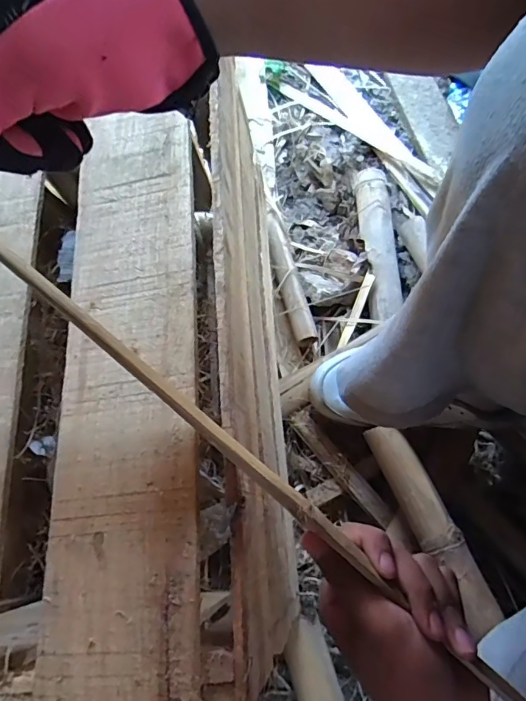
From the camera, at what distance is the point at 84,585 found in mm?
267

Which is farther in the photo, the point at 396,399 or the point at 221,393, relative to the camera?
the point at 396,399

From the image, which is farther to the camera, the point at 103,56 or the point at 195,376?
the point at 195,376

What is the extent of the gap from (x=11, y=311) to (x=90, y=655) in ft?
0.747

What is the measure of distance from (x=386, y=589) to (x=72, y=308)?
235mm

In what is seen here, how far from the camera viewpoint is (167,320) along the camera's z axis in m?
0.316

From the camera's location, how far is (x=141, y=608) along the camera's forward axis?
10.11 inches

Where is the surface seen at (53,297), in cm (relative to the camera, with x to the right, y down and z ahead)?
(-11.5, -2.9, 25.8)

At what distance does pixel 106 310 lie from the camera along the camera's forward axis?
0.329m

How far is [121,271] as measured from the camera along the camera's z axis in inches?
13.27

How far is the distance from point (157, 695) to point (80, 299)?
24.6cm

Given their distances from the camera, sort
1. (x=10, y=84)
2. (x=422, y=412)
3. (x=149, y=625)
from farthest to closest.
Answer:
1. (x=422, y=412)
2. (x=149, y=625)
3. (x=10, y=84)

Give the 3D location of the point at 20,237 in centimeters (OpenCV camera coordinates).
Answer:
(-18.7, -8.7, 36.1)

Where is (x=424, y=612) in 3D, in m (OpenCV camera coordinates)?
(0.089, 0.144, 0.258)

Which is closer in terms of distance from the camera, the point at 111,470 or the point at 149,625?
the point at 149,625

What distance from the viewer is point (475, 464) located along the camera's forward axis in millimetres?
664

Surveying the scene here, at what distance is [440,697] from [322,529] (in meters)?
0.106

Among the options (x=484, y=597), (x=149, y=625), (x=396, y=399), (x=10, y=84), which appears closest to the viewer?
(x=10, y=84)

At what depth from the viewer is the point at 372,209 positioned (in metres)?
0.766

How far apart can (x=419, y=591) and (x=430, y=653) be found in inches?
1.19

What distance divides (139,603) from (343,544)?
11.7 cm

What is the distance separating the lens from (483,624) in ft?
1.594

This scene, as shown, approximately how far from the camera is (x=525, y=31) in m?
0.162
